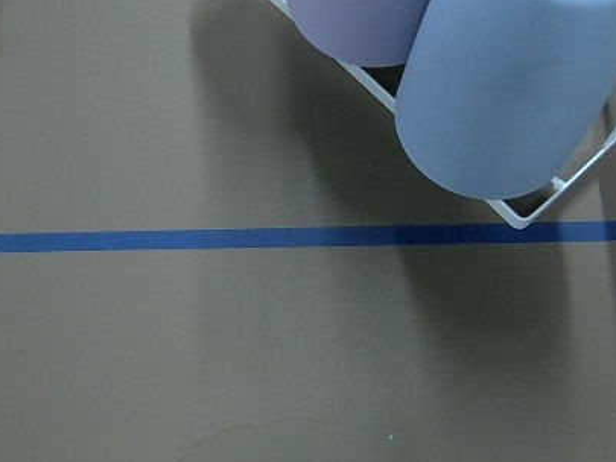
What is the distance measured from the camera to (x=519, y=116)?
0.785 ft

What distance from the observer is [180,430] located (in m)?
0.336

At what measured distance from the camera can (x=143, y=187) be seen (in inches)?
14.65

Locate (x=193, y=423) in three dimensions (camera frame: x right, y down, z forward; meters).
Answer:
(-0.055, 0.093, 0.337)

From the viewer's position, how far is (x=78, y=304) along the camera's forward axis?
14.15 inches

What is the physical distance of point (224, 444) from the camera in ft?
1.090

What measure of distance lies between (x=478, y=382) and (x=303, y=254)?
0.105m

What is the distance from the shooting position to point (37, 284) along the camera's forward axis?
0.365 m

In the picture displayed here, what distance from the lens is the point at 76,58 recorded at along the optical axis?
39.7 cm

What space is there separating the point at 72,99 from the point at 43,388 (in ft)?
0.509

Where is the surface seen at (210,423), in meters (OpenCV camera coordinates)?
(-0.047, 0.093, 0.336)

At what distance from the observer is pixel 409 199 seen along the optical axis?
353mm

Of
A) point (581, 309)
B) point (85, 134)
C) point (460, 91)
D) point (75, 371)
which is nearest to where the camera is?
point (460, 91)

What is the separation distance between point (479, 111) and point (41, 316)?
0.242 m

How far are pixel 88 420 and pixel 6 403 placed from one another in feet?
0.144

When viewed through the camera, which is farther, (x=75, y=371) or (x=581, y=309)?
(x=75, y=371)

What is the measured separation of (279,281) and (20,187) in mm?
150

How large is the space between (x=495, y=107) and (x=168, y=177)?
0.626ft

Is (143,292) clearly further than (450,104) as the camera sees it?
Yes

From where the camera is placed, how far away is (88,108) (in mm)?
388

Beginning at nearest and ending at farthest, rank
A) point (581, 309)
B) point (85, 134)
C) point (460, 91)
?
1. point (460, 91)
2. point (581, 309)
3. point (85, 134)

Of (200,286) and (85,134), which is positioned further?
(85,134)

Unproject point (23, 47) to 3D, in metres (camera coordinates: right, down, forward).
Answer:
(-0.158, -0.102, 0.403)
